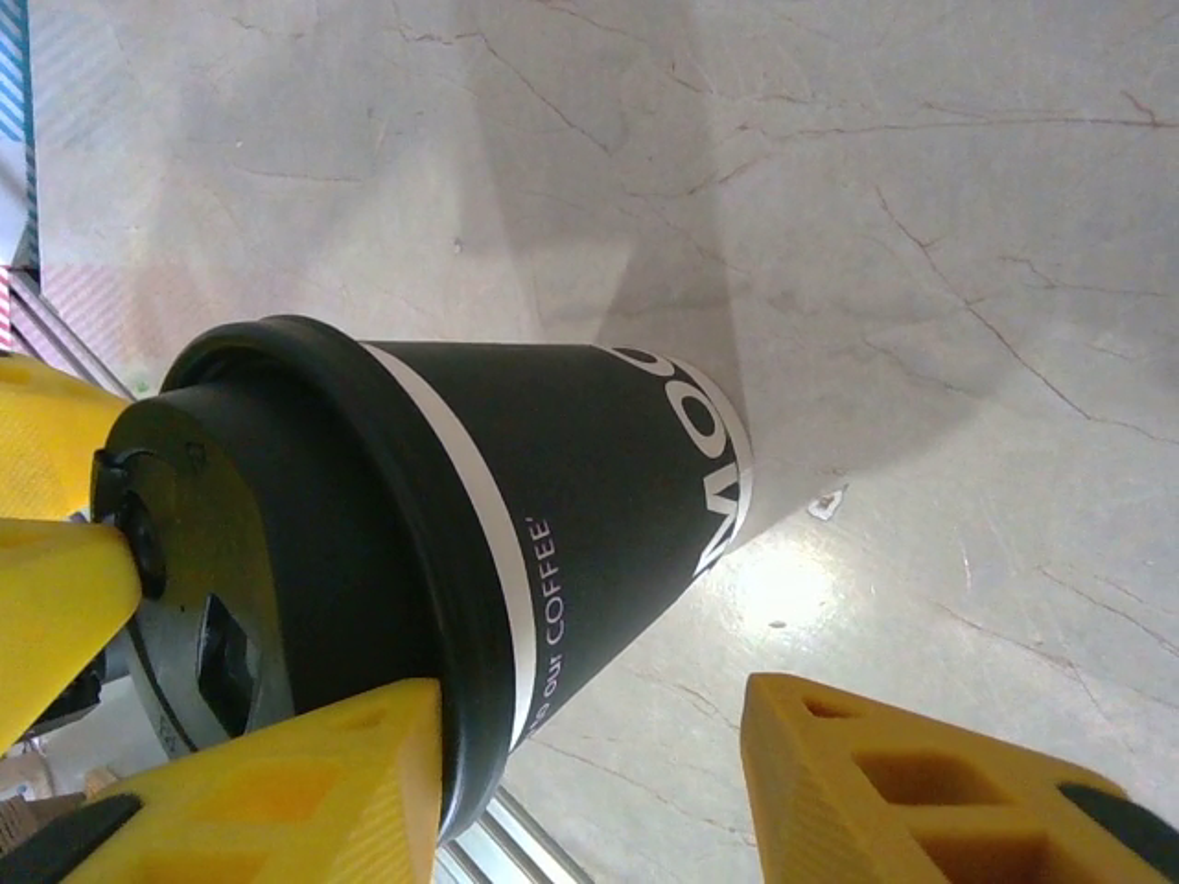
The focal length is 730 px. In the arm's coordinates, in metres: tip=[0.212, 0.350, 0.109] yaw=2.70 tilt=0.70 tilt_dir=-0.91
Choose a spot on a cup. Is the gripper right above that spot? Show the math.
Cup: at (553, 479)
Going straight down, the gripper lands at: (842, 536)
Gap right in the picture ≈ -0.016 m
Gap up in the picture ≈ 0.027 m
Picture right, in the arm's axes = (cos(yaw), sin(yaw)) = (cos(2.70), sin(2.70)) = (-0.904, 0.427)
Picture up, in the arm's axes = (-sin(yaw), cos(yaw)) = (-0.427, -0.904)
Move = gap right × picture right + gap up × picture up = -0.016 × (-0.904, 0.427) + 0.027 × (-0.427, -0.904) = (0.003, -0.031) m
Target = tip + move = (0.212, 0.350) + (0.003, -0.031) = (0.215, 0.319) m
Distance to move = √(0.003² + (-0.031)²) = 0.031 m
Lined up (within 0.02 m)? 0.031 ≥ 0.02, so no
